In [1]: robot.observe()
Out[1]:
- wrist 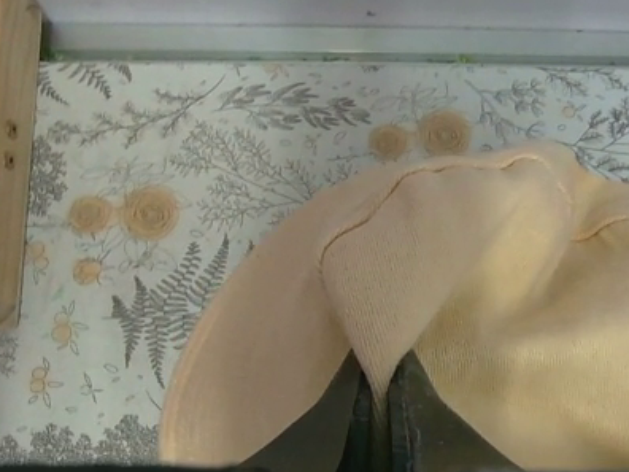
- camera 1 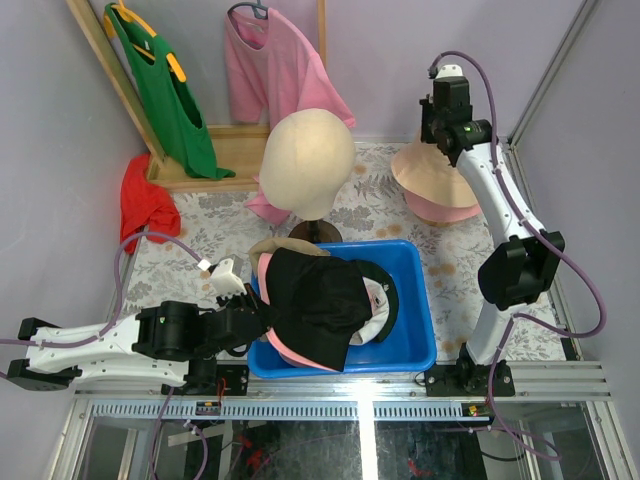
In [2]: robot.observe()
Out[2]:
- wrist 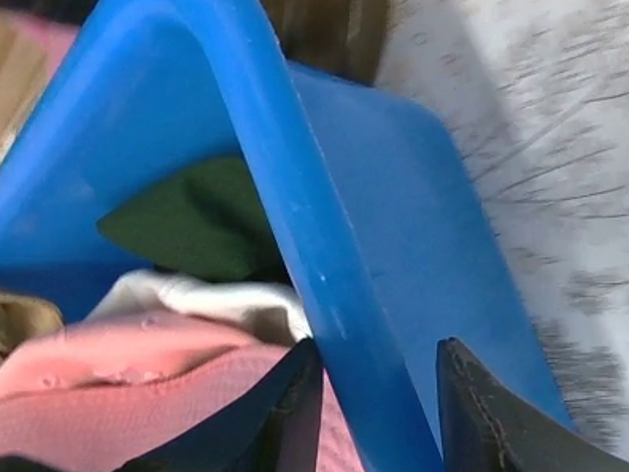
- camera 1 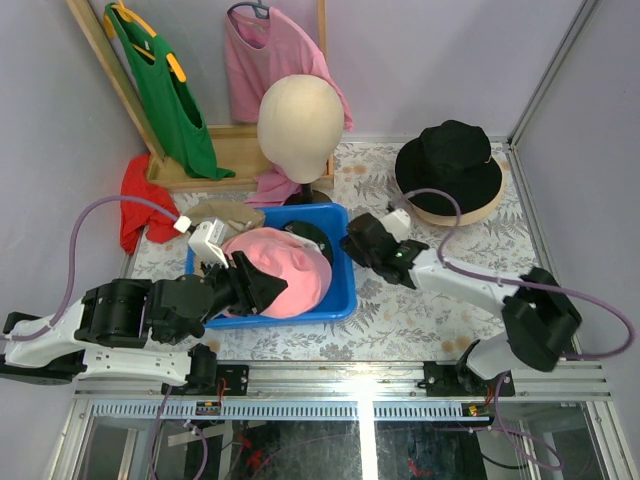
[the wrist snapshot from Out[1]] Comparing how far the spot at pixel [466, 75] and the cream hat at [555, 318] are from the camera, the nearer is the cream hat at [555, 318].
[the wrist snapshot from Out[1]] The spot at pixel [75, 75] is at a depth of 474 mm.
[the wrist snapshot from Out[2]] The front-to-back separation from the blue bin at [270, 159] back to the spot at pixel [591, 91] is 71 mm.
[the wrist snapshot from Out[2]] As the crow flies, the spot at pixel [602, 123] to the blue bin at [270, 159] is 131 mm.
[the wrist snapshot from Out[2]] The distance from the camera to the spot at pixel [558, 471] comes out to 71 mm.
